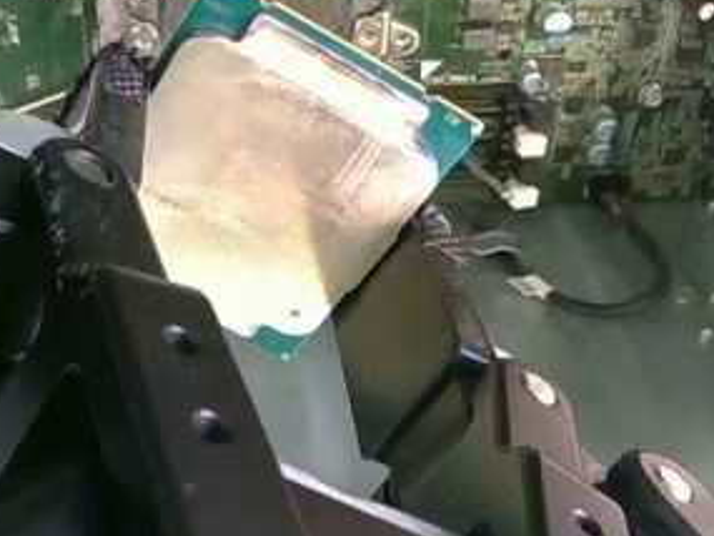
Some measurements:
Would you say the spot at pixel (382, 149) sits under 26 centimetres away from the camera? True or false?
True.
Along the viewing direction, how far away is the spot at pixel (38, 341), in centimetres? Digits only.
9.3
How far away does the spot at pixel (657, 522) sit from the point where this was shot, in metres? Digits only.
0.111
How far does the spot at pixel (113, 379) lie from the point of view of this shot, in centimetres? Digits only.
7.8
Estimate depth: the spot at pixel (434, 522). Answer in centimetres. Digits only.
11.1
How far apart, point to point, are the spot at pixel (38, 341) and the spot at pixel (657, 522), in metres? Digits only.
0.067
